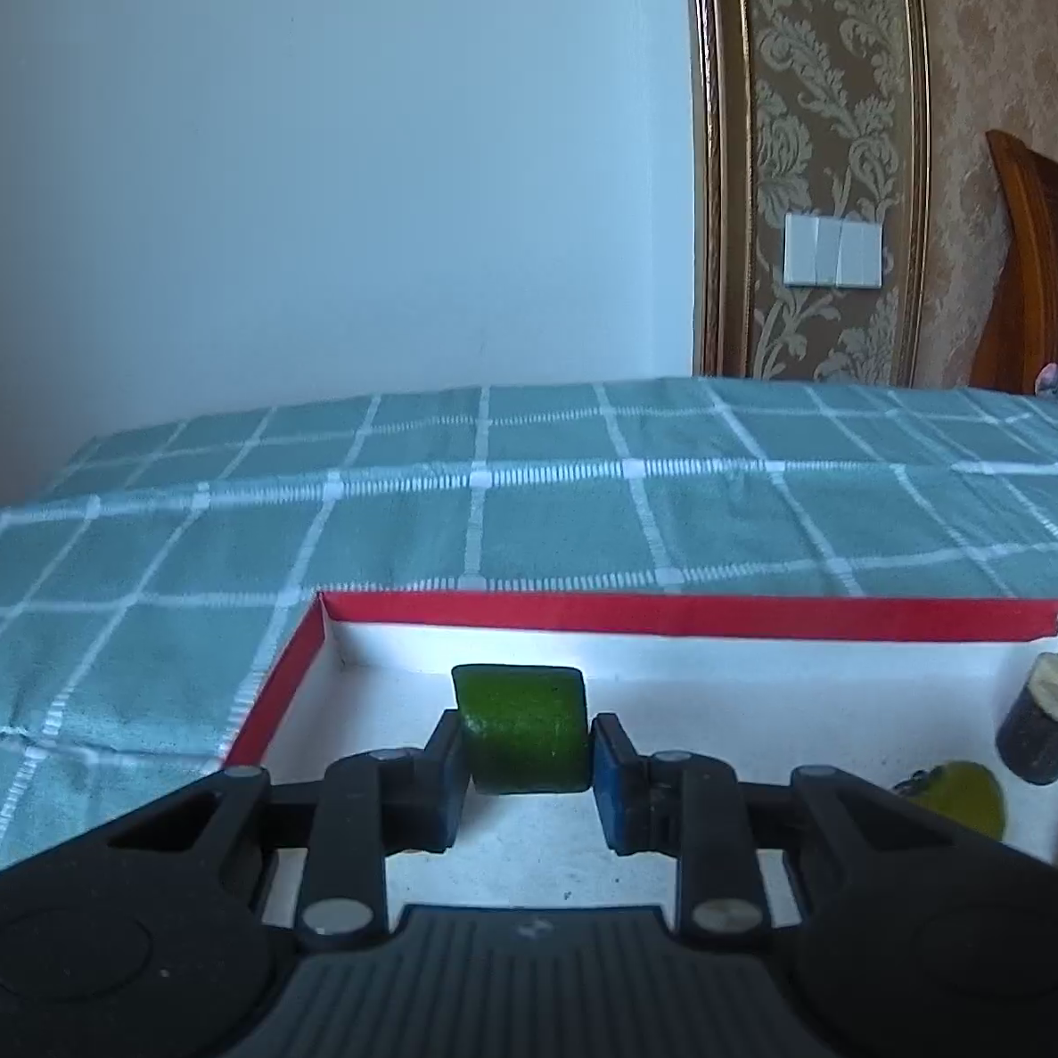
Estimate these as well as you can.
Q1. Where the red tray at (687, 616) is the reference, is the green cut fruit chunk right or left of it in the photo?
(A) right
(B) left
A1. B

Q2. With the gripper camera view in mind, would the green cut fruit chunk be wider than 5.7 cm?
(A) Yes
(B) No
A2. B

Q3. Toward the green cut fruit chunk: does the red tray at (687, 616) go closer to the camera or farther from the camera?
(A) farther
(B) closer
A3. B

